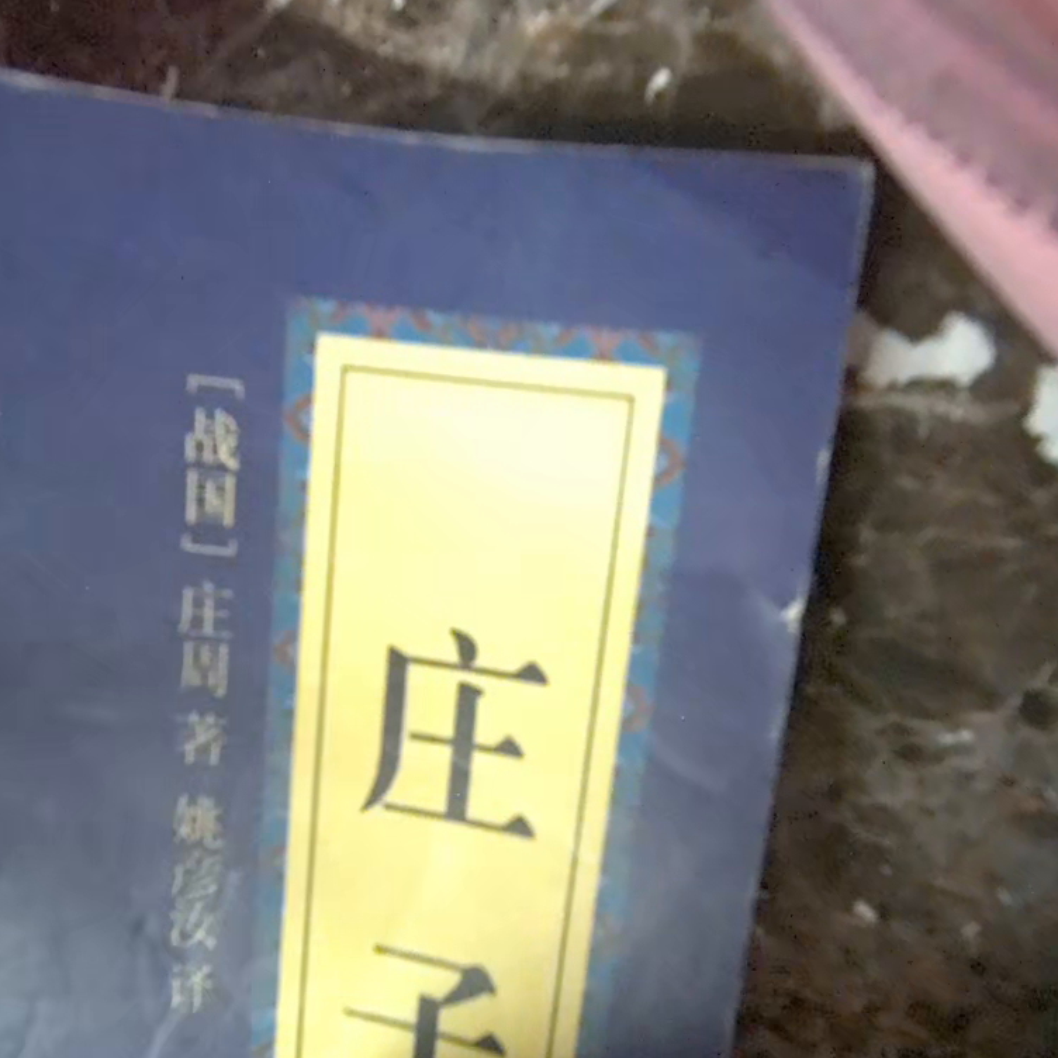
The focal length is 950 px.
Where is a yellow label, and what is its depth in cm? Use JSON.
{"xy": [479, 486], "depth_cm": 8.2}
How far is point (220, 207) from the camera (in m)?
0.083
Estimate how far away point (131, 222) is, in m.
0.084
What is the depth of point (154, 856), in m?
0.097
